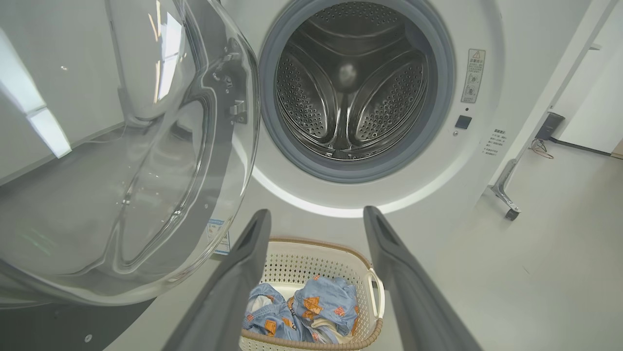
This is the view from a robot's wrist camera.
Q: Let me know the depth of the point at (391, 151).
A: ~18 inches
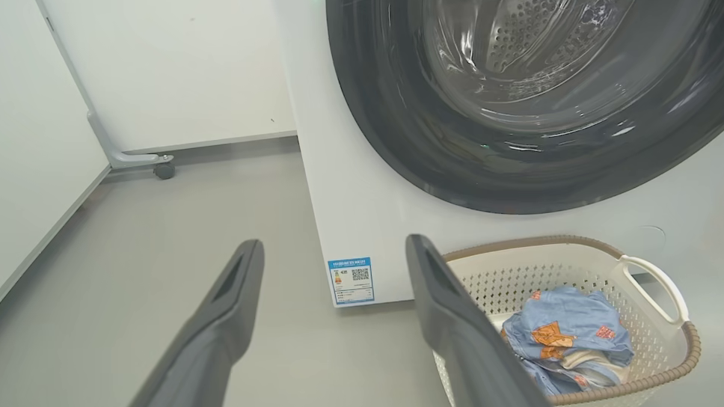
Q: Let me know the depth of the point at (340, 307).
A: ~25 inches
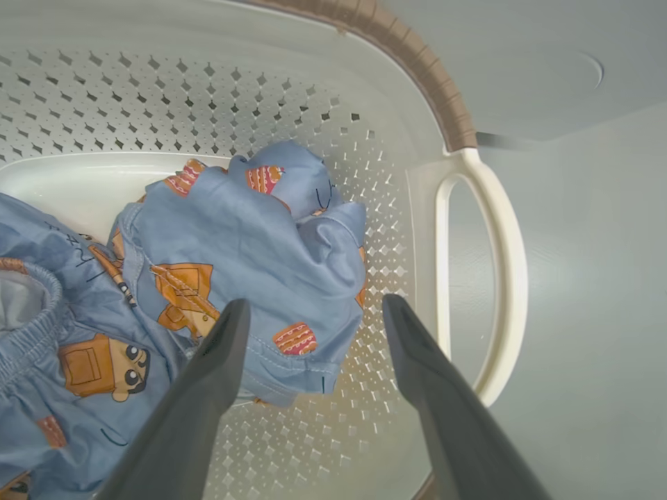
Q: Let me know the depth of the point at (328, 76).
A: ~6 inches
